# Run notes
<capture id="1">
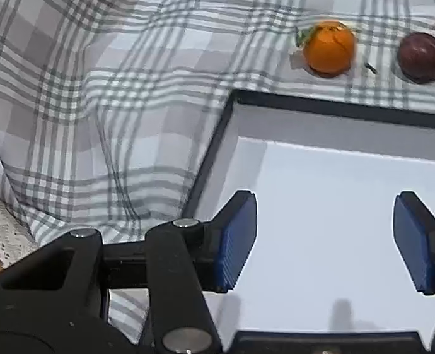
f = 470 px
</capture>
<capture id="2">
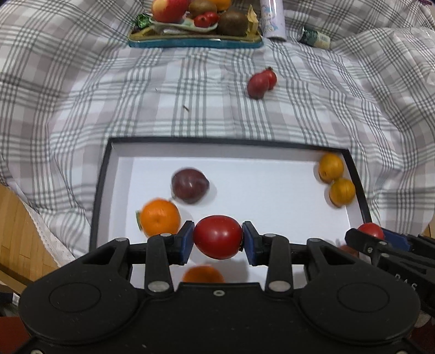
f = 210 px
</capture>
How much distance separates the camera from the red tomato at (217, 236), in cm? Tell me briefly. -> 12.7 centimeters, roughly.
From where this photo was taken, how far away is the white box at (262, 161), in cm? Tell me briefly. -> Close to 27.7 centimeters.
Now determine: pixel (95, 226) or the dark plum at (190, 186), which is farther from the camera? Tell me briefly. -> The dark plum at (190, 186) is the more distant one.
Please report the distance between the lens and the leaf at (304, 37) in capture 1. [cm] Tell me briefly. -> That's 34.2 centimeters.
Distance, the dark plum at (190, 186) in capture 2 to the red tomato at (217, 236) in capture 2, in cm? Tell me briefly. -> Just about 9.8 centimeters.
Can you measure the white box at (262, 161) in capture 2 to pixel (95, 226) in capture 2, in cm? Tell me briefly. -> Close to 22.1 centimeters.
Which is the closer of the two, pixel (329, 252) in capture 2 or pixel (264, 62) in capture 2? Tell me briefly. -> The nearer one is pixel (329, 252) in capture 2.
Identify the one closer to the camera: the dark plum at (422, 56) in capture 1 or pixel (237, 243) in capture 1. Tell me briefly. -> Pixel (237, 243) in capture 1 sits closer.
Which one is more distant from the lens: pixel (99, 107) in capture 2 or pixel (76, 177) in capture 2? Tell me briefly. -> It's pixel (99, 107) in capture 2.
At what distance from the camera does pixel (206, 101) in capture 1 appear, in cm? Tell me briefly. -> Close to 34.3 centimeters.
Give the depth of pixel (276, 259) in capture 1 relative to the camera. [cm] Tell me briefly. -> About 26.9 centimeters.
